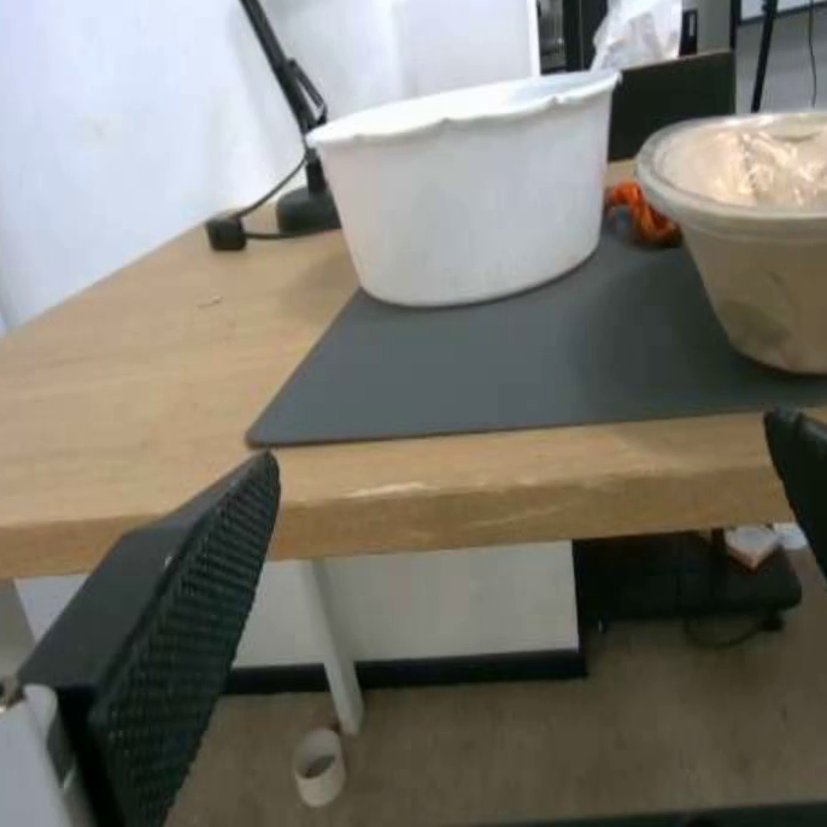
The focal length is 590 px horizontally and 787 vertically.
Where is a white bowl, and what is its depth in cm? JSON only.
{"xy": [467, 192], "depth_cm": 34.3}
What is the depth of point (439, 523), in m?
0.229
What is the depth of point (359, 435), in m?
0.267
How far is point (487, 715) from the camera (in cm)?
107.5
